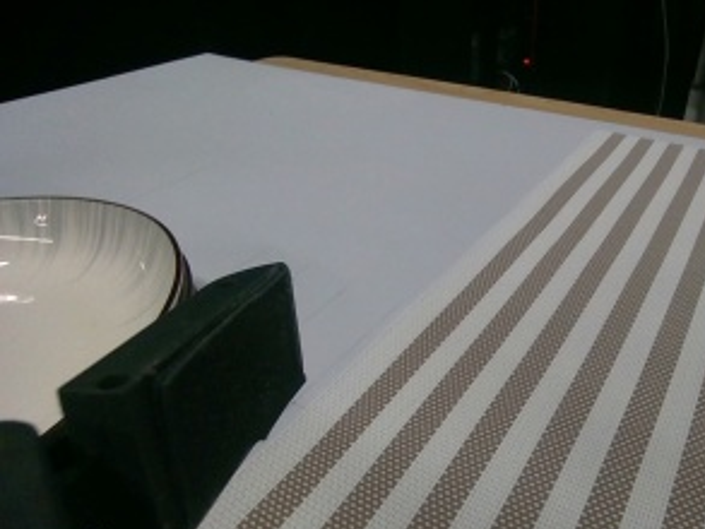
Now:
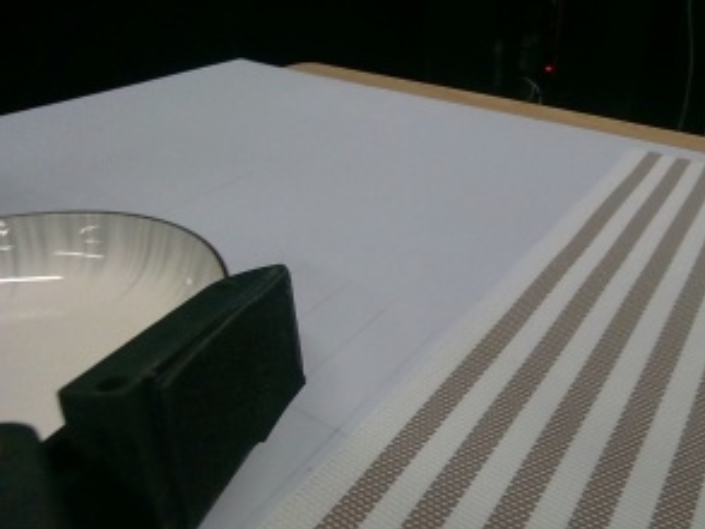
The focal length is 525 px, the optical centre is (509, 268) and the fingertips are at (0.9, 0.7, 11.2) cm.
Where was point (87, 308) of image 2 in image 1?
[41, 294]
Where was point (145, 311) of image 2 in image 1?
[99, 295]
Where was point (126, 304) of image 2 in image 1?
[80, 287]
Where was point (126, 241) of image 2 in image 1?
[79, 226]
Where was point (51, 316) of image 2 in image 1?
[4, 302]
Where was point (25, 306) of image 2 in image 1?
out of view
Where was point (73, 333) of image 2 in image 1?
[26, 318]
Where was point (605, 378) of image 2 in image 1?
[548, 364]
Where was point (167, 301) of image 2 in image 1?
[119, 285]
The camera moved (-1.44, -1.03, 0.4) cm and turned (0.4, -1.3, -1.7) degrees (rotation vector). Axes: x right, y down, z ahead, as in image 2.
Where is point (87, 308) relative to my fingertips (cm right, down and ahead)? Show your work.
Same point in image 1: (41, 294)
Lens distortion: small
With the camera's turn undone = (41, 294) rotated by (-0.4, 1.3, 1.7) degrees = (61, 284)
Parallax in x = 61 - 87 = -26 px
Pixels from centre = 61 - 509 = -448 px
Depth = (focal length * move right - pixels from centre * move ahead) / parallax = (525 * (-1.44) - (-448) * 0.4) / (-26) = (-756 - (-179.2)) / (-26) = -576.8 / (-26) = 22.2 cm
Right of the camera: about -18.0 cm
Down from the camera: about 1.7 cm
From the fingertips = (right, down, depth) - fingertips = (-18.0, 1.7, 22.2) - (0.9, 0.7, 11.2) = (-18.9, 1.0, 11.0) cm
Between the fingers? no
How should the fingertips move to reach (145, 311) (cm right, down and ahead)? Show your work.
Same point in image 1: (99, 295)
Lens distortion: small
With the camera's turn undone = (99, 295) rotated by (-0.4, 1.3, 1.7) degrees = (117, 286)
Parallax in x = 117 - 145 = -28 px
Pixels from centre = 117 - 509 = -392 px
Depth = (focal length * move right - pixels from centre * move ahead) / parallax = (525 * (-1.44) - (-392) * 0.4) / (-28) = (-756 - (-156.8)) / (-28) = -599.2 / (-28) = 21.4 cm
Right of the camera: about -15.0 cm
Down from the camera: about 1.8 cm
From the fingertips = (right, down, depth) - fingertips = (-15.0, 1.8, 21.4) - (0.9, 0.7, 11.2) = (-15.9, 1.1, 10.2) cm
Between the fingers? no
